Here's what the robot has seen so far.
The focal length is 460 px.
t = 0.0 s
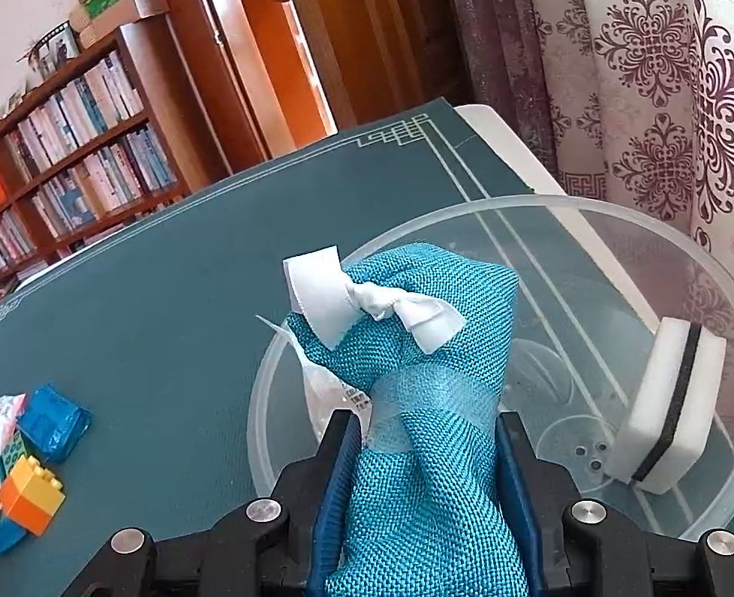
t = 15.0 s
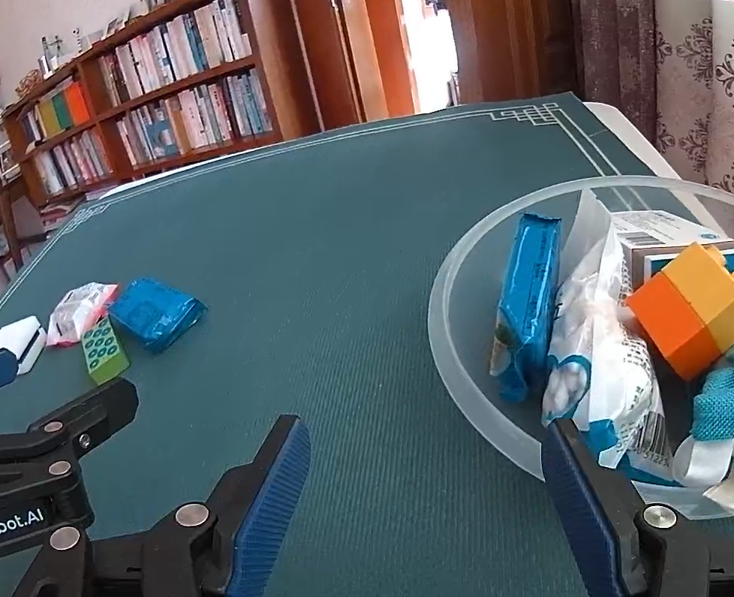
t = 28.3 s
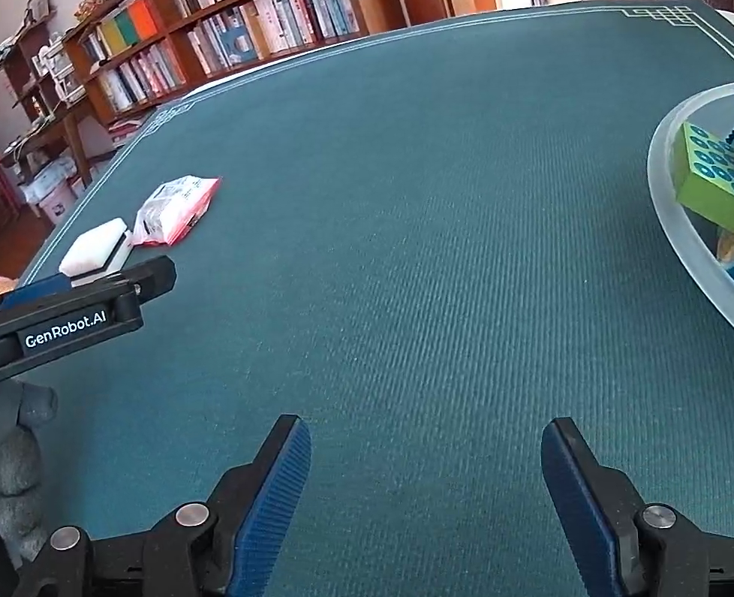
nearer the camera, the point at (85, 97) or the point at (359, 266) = the point at (359, 266)
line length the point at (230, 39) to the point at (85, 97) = 105.9 cm
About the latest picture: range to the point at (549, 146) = 24.5 cm
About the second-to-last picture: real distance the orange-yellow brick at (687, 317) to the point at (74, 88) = 211.6 cm
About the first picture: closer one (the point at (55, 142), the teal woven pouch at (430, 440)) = the teal woven pouch at (430, 440)
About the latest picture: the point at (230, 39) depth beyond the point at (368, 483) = 123.7 cm
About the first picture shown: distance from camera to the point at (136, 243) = 50.6 cm
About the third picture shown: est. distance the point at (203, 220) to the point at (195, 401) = 16.1 cm
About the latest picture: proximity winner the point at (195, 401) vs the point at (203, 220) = the point at (195, 401)
